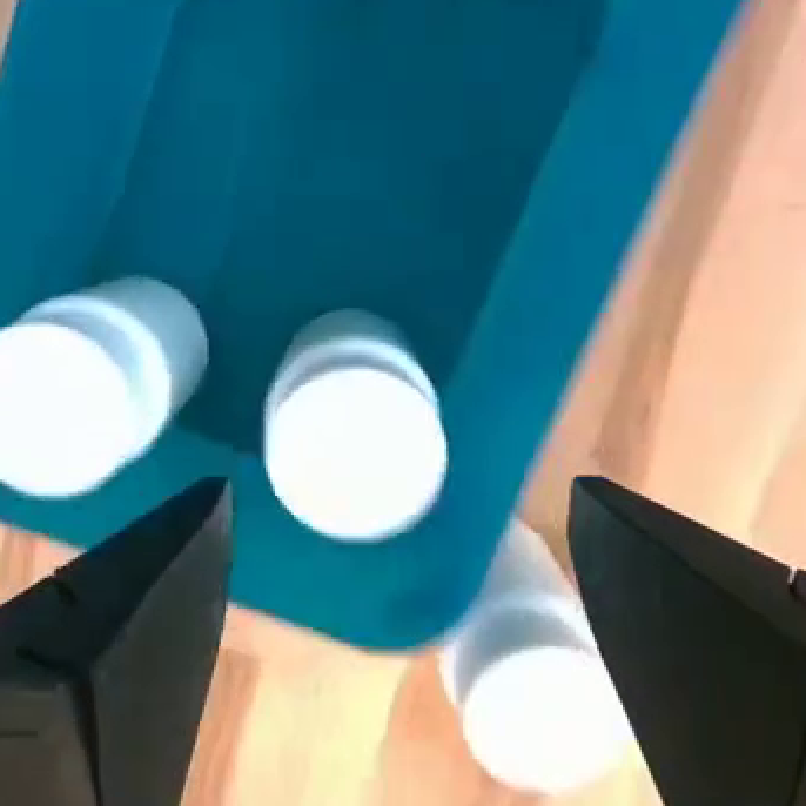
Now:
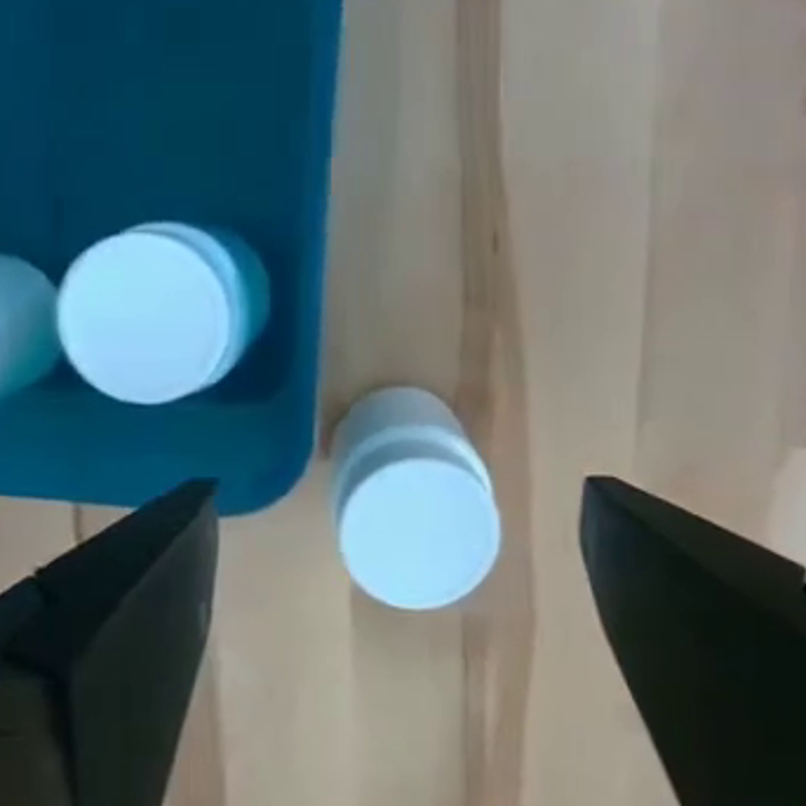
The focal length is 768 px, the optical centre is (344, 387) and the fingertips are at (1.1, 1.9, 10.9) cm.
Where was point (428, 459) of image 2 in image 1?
[560, 646]
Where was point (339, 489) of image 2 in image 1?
[460, 655]
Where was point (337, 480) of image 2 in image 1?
[460, 635]
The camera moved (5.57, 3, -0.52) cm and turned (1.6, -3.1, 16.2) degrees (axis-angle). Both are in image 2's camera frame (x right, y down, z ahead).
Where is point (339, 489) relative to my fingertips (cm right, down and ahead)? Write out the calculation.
Match in image 1: (460, 655)
Lens distortion: small
With the camera's turn undone = (460, 655) rotated by (-1.6, 3.1, -16.2) degrees = (579, 632)
Shift in x = 579 - 339 = 240 px
Pixels from centre = 579 - 344 = 235 px
Depth = (focal length · move right - pixels from centre · move ahead) / shift = (768 · 5.57 - 235 · (-0.52)) / 240 = (4277.76 - (-122.2)) / 240 = 4399.96 / 240 = 18.3 cm
Right of the camera = (x - centre x) · depth / focal length = (339 - 344) · 18.3 / 768 = -0.1 cm
Down from the camera = (y - centre y) · depth / focal length = (489 - 387) · 18.3 / 768 = 2.4 cm
From the fingertips = (right, down, depth) - fingertips = (-0.1, 2.4, 18.3) - (1.1, 1.9, 10.9) = (-1.2, 0.5, 7.4) cm
Between the fingers? no
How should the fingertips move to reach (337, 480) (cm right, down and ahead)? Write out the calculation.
Match in image 1: (460, 635)
Lens distortion: small
With the camera's turn undone = (460, 635) rotated by (-1.6, 3.1, -16.2) degrees = (573, 613)
Shift in x = 573 - 337 = 236 px
Pixels from centre = 573 - 344 = 229 px
Depth = (focal length · move right - pixels from centre · move ahead) / shift = (768 · 5.57 - 229 · (-0.52)) / 236 = (4277.76 - (-119.08)) / 236 = 4396.84 / 236 = 18.6 cm
Right of the camera = (x - centre x) · depth / focal length = (337 - 344) · 18.6 / 768 = -0.2 cm
Down from the camera = (y - centre y) · depth / focal length = (480 - 387) · 18.6 / 768 = 2.3 cm
From the fingertips = (right, down, depth) - fingertips = (-0.2, 2.3, 18.6) - (1.1, 1.9, 10.9) = (-1.3, 0.4, 7.7) cm
Between the fingers? no
